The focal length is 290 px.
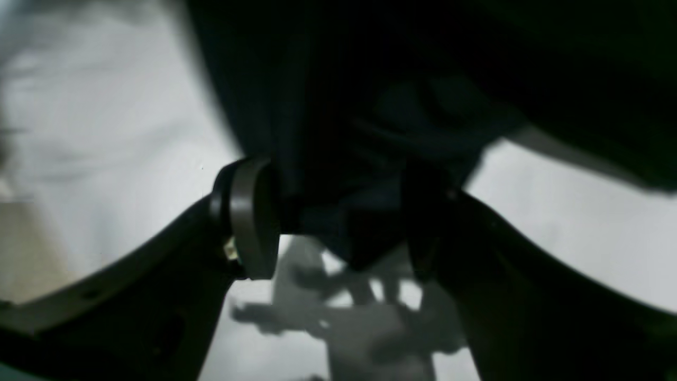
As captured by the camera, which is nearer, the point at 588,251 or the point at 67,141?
the point at 588,251

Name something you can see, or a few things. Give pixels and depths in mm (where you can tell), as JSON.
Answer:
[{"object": "table", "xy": [106, 133], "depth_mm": 229}, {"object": "t-shirt", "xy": [343, 106]}]

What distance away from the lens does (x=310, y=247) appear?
197 mm

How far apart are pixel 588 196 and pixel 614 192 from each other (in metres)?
0.014

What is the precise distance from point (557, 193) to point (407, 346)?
0.132 metres

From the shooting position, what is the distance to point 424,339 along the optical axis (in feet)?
0.600

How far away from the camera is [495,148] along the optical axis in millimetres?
174

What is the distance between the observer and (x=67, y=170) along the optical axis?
0.770 ft

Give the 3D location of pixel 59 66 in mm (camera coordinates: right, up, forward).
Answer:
(-237, 105, 241)

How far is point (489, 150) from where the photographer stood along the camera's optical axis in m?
0.173

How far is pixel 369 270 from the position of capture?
0.190 meters

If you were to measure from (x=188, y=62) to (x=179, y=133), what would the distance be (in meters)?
0.054

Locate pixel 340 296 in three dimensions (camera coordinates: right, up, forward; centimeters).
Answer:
(0.1, -7.0, 19.3)

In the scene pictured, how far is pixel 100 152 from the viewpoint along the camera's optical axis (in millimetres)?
229

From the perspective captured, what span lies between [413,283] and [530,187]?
93 mm

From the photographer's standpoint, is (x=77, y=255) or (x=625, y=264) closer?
(x=625, y=264)

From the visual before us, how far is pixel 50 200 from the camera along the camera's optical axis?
238 millimetres
